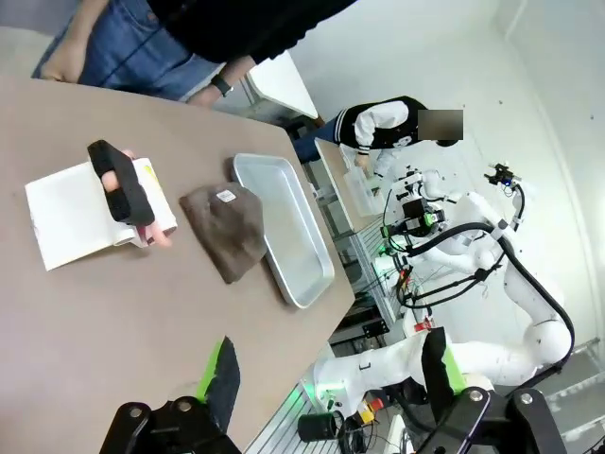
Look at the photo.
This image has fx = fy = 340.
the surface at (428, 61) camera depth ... 11 ft
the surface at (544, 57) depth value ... 8 ft
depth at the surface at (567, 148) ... 9 ft
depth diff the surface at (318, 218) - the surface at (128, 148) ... 2 ft
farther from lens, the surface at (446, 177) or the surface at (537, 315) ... the surface at (446, 177)
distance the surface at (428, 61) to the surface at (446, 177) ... 4 ft
